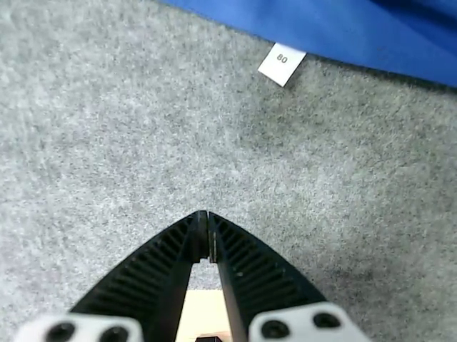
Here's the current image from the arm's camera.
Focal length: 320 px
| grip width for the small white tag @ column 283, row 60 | 1.4 centimetres |
